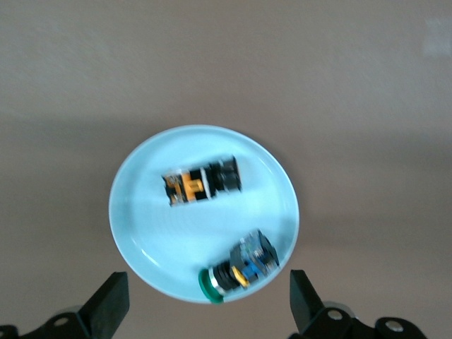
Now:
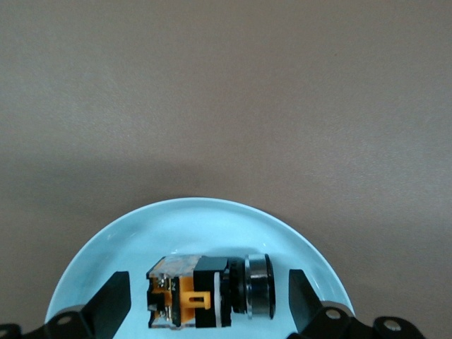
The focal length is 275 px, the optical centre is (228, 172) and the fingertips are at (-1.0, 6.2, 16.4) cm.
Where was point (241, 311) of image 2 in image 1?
[221, 189]
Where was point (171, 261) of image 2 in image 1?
[175, 168]
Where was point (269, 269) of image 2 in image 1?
[234, 164]
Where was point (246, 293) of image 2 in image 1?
[222, 179]
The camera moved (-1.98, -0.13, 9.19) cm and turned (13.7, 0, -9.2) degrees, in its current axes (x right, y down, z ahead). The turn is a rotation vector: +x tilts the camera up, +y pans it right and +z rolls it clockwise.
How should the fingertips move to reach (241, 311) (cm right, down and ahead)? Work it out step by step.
Match in image 1: (221, 189)
Lens distortion: small
With the camera's turn undone = (221, 189) rotated by (-13.7, 0, 9.2) degrees = (212, 256)
Disparity in y = 256 - 311 = -55 px
Pixels from centre = 256 - 172 = 84 px
Depth = (focal length × move down - pixels from centre × move ahead) / disparity = (275 × (-0.13) - 84 × 9.19) / (-55) = (-35.75 - 771.96) / (-55) = -807.71 / (-55) = 14.7 cm
Right of the camera = (x - centre x) × depth / focal length = (241 - 228) × 14.7 / 275 = 0.7 cm
Down from the camera = (y - centre y) × depth / focal length = (311 - 172) × 14.7 / 275 = 7.4 cm
From the fingertips = (right, down, depth) - fingertips = (0.7, 7.4, 14.7) - (-1.0, 6.2, 16.4) = (1.7, 1.2, -1.7) cm
Between the fingers? maybe
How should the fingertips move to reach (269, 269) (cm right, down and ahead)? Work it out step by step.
Match in image 1: (234, 164)
Lens distortion: small
With the camera's turn undone = (234, 164) rotated by (-13.7, 0, 9.2) degrees = (230, 231)
Disparity in x = 230 - 269 = -39 px
Pixels from centre = 230 - 228 = 2 px
Depth = (focal length × move right - pixels from centre × move ahead) / disparity = (275 × (-1.98) - 2 × 9.19) / (-39) = (-544.5 - 18.38) / (-39) = -562.88 / (-39) = 14.4 cm
Right of the camera = (x - centre x) × depth / focal length = (269 - 228) × 14.4 / 275 = 2.1 cm
Down from the camera = (y - centre y) × depth / focal length = (269 - 172) × 14.4 / 275 = 5.1 cm
From the fingertips = (right, down, depth) - fingertips = (2.1, 5.1, 14.4) - (-1.0, 6.2, 16.4) = (3.1, -1.1, -2.0) cm
Between the fingers? maybe
